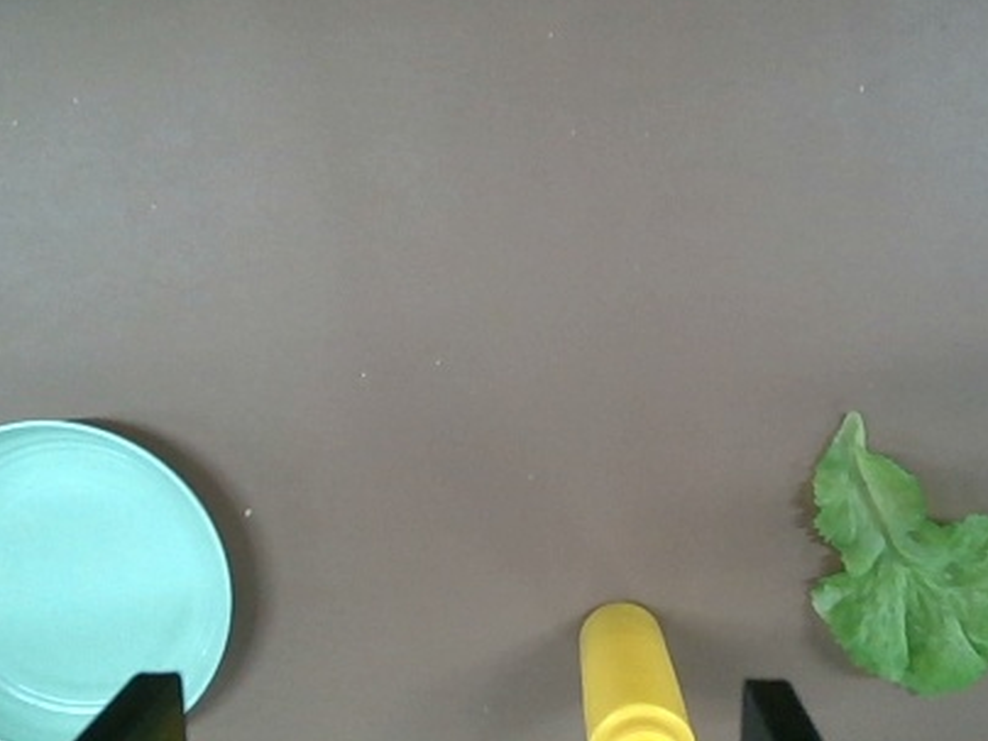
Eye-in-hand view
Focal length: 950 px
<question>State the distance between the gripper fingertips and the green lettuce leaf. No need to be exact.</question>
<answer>Around 44 cm.</answer>
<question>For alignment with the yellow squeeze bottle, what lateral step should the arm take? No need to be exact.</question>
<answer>6 cm right.</answer>
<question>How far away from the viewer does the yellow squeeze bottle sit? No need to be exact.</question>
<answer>Around 42 cm.</answer>
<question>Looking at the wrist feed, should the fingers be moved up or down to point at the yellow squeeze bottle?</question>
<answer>Down.</answer>
